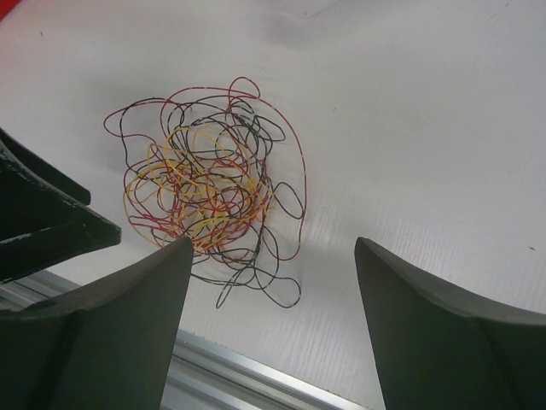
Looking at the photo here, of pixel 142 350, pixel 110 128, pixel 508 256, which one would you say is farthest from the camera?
pixel 110 128

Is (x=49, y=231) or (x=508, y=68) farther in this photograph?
(x=508, y=68)

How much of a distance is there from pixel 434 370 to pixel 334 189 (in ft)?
0.89

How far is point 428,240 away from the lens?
0.31 metres

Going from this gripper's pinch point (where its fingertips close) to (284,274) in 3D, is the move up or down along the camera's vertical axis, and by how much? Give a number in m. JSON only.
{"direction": "down", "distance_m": 0.051}

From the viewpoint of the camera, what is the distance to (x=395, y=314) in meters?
0.10

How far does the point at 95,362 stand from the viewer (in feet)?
0.23

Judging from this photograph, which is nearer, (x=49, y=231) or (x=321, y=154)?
(x=49, y=231)

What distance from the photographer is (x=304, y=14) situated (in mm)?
357

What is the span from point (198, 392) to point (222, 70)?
13.78 inches

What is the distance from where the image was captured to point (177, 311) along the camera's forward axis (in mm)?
129

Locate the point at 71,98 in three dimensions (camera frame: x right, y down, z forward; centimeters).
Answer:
(-25.7, -13.6, 41.0)

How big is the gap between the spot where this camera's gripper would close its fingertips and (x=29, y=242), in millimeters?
139

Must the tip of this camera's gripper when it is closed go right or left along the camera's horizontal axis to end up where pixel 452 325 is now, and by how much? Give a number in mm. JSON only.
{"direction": "right", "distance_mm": 38}

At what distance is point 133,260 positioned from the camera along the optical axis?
0.37 metres

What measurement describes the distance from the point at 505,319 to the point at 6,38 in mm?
604

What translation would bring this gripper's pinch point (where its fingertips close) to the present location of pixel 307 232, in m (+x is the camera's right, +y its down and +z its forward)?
(0.033, 0.008, 0.191)

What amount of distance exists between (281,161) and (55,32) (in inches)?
13.75

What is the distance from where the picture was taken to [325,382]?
1.058ft

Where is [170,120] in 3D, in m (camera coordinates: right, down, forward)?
(-0.123, -0.101, 0.383)

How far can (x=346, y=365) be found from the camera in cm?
32.1

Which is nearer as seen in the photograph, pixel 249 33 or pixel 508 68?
pixel 508 68

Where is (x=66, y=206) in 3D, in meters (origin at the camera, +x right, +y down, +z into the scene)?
(-0.126, -0.001, 0.197)

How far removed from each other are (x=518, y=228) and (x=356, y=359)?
0.19 meters

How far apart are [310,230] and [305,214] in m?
0.02

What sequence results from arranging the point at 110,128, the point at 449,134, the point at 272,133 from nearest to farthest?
1. the point at 449,134
2. the point at 272,133
3. the point at 110,128

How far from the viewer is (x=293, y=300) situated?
0.34 metres
